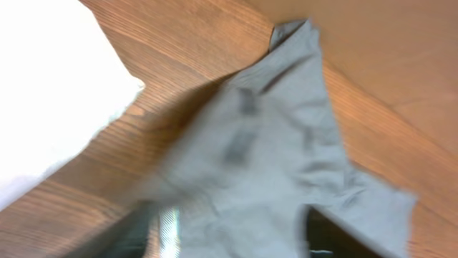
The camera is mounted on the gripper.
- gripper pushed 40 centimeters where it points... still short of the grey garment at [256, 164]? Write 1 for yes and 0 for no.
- 0
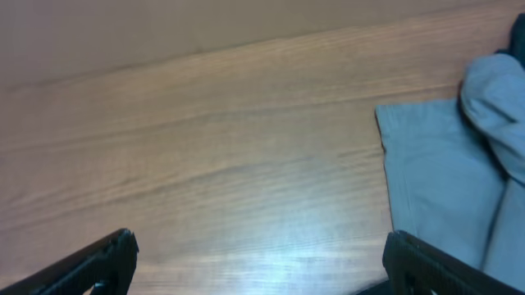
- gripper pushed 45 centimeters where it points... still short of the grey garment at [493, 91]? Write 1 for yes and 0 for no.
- 0
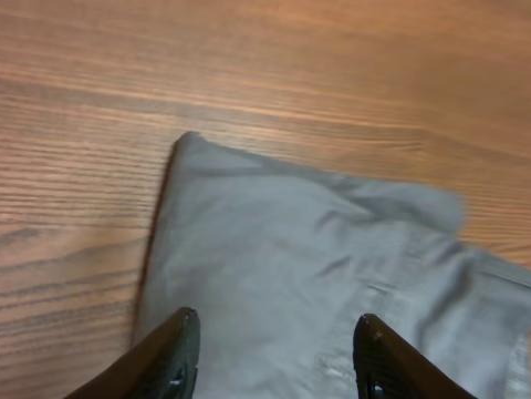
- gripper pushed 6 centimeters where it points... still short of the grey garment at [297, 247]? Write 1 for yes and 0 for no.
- 1
